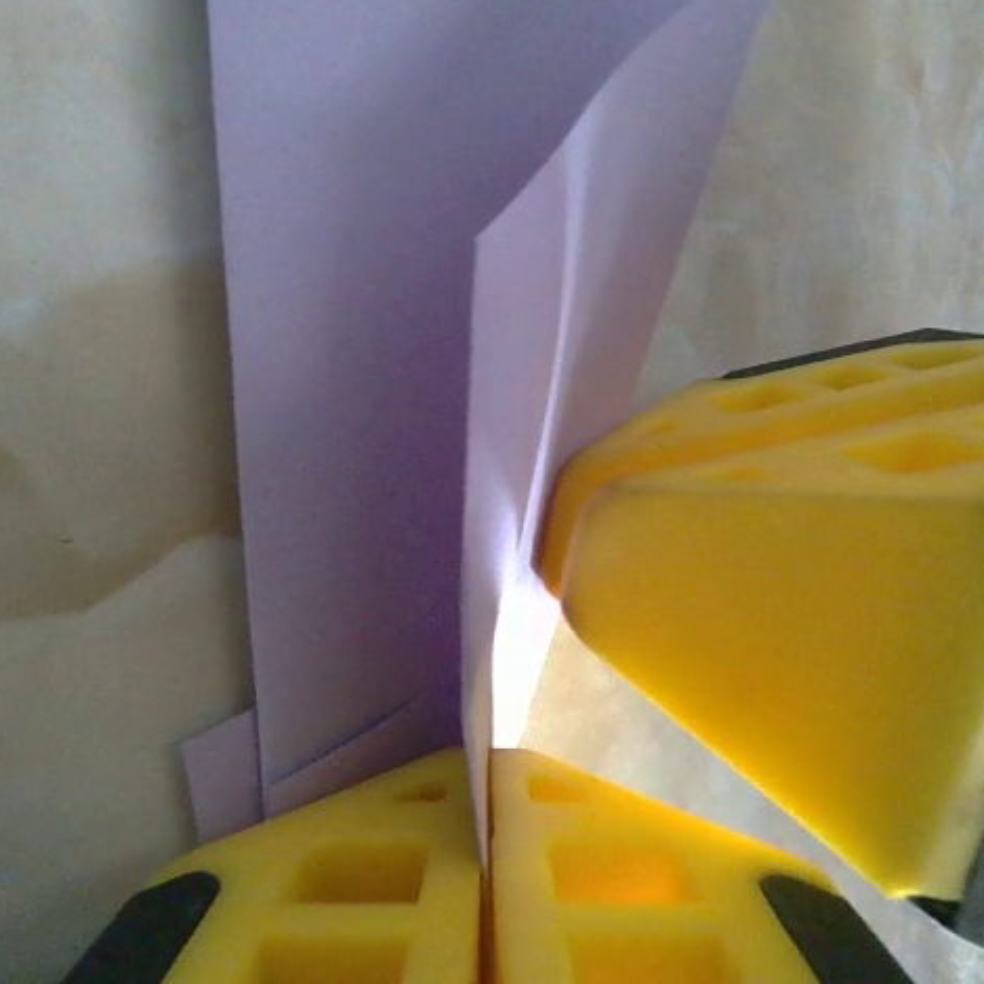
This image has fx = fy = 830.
Operator: Break down the path from the hand to the paper at <390, 110> into its three gripper-frame parts. (Unit: centimetres) Round it. Positive means right and up and forward.
Robot: (-1, 7, 2)
